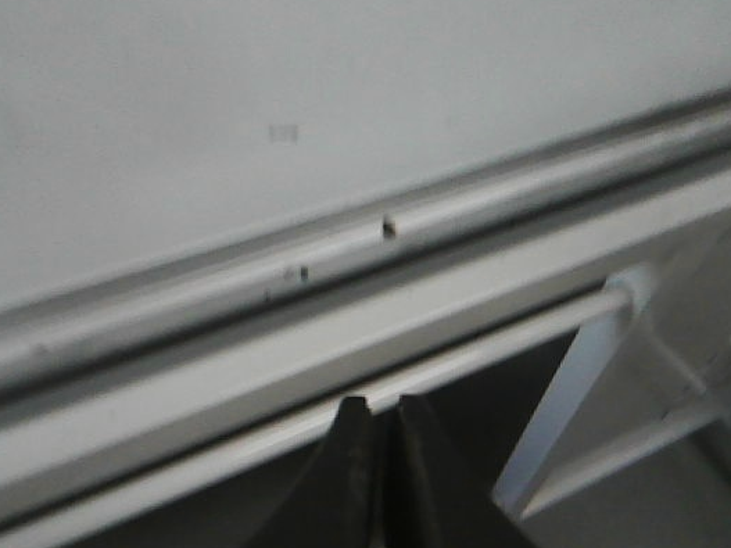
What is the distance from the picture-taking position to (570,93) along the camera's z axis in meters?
0.146

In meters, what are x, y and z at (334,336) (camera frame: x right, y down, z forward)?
(-0.008, 0.017, 0.183)

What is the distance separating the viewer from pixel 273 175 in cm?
12.6

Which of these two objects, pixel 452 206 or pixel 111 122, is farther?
pixel 452 206

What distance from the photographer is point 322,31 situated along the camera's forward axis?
0.106 meters

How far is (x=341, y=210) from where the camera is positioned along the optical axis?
0.466 feet

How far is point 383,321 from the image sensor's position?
7.35 inches

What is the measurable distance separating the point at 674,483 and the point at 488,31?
3.195 ft

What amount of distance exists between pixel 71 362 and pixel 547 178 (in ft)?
0.372

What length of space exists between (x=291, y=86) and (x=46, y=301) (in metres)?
0.060

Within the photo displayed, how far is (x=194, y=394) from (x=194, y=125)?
8.5 centimetres

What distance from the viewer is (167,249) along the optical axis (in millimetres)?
129

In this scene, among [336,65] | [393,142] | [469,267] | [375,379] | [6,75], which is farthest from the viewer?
[375,379]

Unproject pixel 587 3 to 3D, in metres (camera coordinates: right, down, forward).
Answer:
(0.042, -0.051, 0.127)

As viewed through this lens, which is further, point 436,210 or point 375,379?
point 375,379

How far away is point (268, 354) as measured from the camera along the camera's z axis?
0.178 meters

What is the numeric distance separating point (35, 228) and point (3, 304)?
0.019 meters

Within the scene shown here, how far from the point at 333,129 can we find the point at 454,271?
3.14 inches

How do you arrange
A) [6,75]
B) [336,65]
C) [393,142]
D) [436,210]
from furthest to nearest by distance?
[436,210] → [393,142] → [336,65] → [6,75]

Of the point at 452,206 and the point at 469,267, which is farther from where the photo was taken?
the point at 469,267

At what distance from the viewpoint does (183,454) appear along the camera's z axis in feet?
0.692

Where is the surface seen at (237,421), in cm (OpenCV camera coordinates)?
(-3.4, 4.0, 18.8)

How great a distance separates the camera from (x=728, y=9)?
0.486 feet
